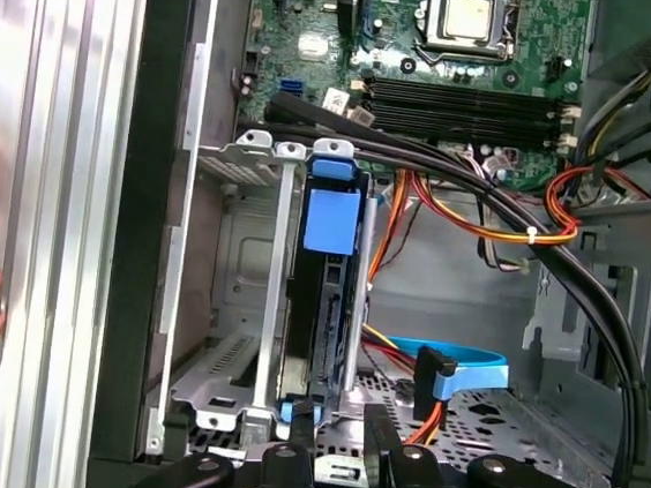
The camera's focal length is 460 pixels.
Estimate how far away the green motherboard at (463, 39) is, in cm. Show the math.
Real size: about 24.6 cm
Edges: (248, 39), (584, 39)
Size in pixels = 584 - 248 = 336 px
Distance from the camera = focal length * real size / size in pixels = 460 * 24.6 / 336 = 33.7 cm
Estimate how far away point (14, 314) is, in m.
0.365
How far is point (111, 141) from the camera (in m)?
0.363
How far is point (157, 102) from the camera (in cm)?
18.1
